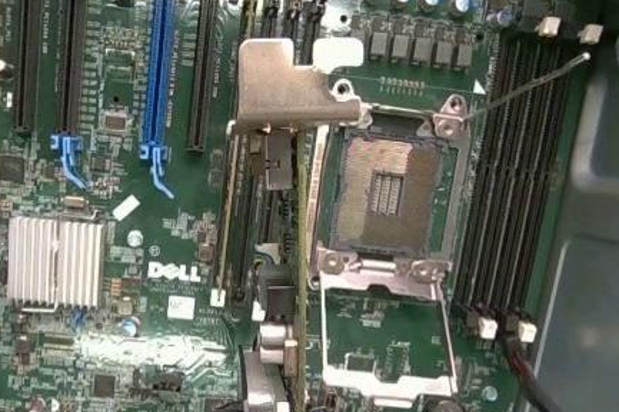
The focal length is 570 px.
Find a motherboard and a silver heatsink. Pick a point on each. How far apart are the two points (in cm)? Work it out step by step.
Motherboard: pixel (143, 236), depth ≈ 27.9 cm
Silver heatsink: pixel (55, 253), depth ≈ 27.3 cm
Gap across the image ≈ 4.3 cm
Depth gap = 27.9 − 27.3 = 0.6 cm
Straight-line distance = √(gap across the image² + depth gap²) = √(4.3² + 0.6²) = 4.3 cm
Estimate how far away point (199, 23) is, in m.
0.26
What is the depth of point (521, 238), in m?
0.28
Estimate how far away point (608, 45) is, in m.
0.27
